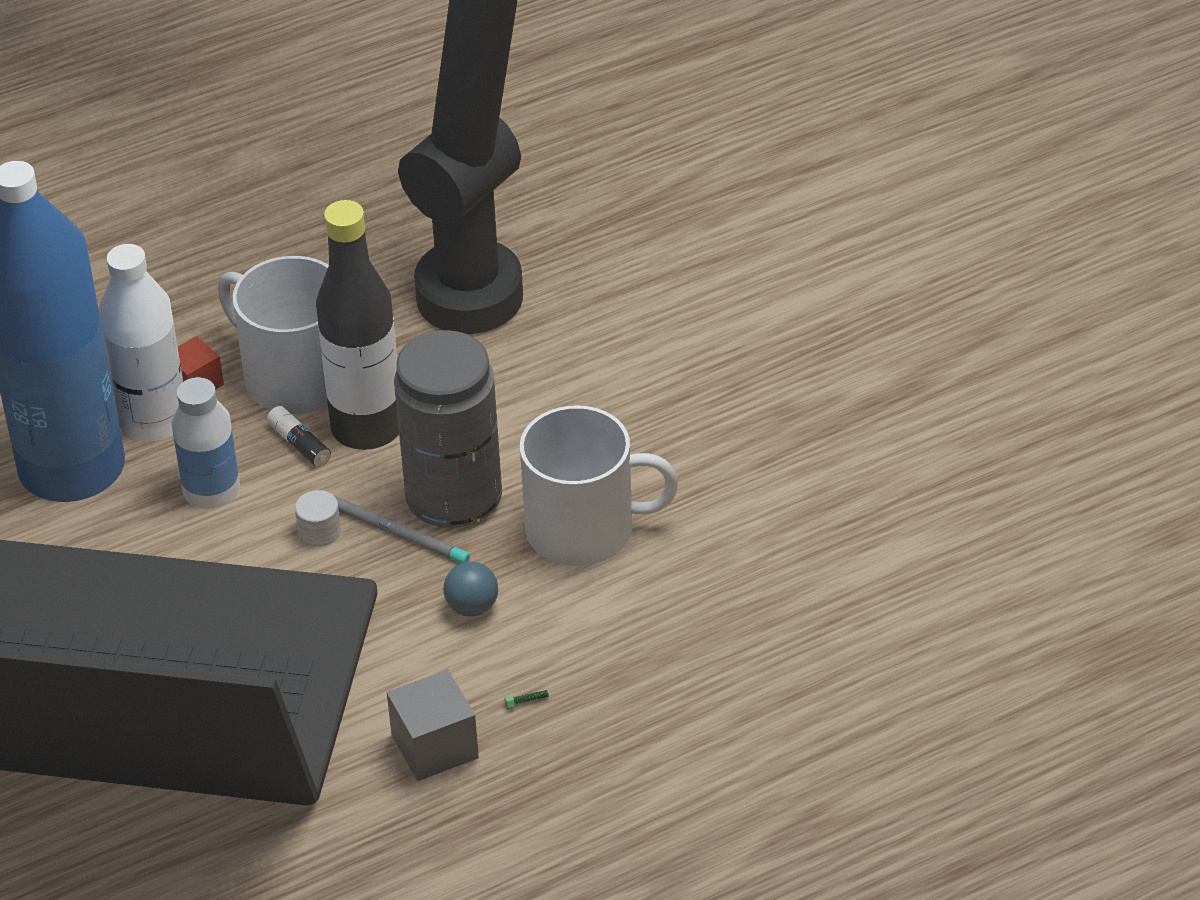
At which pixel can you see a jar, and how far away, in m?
(448, 429), 2.655 m

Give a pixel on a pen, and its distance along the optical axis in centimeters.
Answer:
(402,531), 272.8 centimeters

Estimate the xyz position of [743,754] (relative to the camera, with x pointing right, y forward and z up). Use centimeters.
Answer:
(10.7, 257.0, -22.8)

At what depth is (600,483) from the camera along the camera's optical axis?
2.649m

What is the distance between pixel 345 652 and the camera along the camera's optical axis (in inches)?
103.79

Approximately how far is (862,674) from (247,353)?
581 mm

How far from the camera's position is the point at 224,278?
112.00 inches

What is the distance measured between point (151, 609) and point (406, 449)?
0.234 metres

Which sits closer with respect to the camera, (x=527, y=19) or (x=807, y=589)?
(x=807, y=589)

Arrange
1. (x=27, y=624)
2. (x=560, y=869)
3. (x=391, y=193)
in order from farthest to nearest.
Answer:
(x=391, y=193) > (x=27, y=624) > (x=560, y=869)

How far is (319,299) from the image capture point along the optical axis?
8.918ft

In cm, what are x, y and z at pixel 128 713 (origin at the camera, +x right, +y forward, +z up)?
(-33.5, 244.2, -18.7)

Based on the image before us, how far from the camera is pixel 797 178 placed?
302.6 cm

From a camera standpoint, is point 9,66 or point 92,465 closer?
point 92,465

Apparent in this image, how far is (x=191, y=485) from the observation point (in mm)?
2749

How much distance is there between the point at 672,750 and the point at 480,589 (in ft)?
0.659

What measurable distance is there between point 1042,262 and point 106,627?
0.863 meters

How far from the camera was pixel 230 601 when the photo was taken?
2677 mm

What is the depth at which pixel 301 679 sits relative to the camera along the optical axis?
261.7cm
